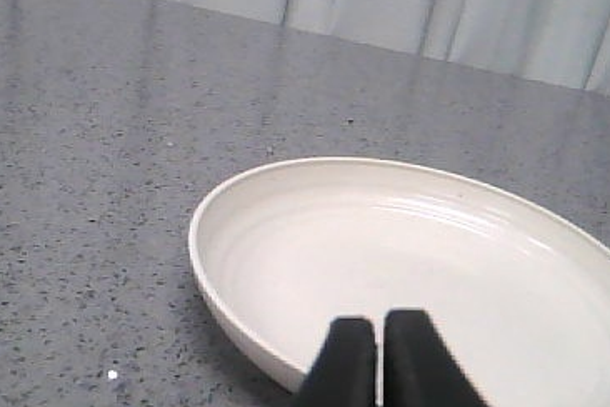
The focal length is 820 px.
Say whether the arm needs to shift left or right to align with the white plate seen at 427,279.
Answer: right
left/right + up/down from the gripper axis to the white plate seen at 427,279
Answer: right by 2.8 cm, then down by 11.3 cm
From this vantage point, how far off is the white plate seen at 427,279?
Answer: about 36.7 cm
